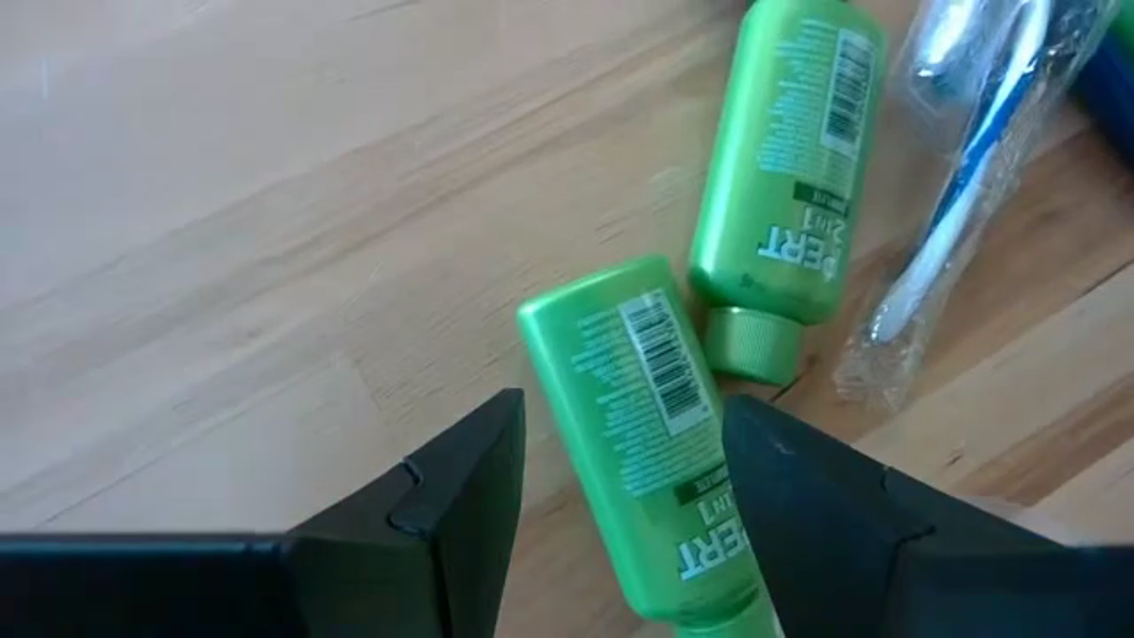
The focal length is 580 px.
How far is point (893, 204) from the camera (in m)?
0.17
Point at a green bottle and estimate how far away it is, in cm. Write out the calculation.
Location: (801, 98)
Opposite edges: (709, 173), (856, 202)
Span in the image = sqrt((856 - 709)^2 + (202 - 173)^2) = 150 px
Real span: about 3.6 cm
Depth = focal length * real span / span in the image = 580 * 3.6 / 150 = 13.9 cm
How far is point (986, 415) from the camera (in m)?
0.17
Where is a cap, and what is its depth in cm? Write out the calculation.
Location: (753, 339)
Opposite edges: (746, 377), (759, 313)
Span in the image = sqrt((759 - 746)^2 + (377 - 313)^2) = 65 px
Real span: about 1.6 cm
Depth = focal length * real span / span in the image = 580 * 1.6 / 65 = 14.3 cm
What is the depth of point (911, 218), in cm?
16.8
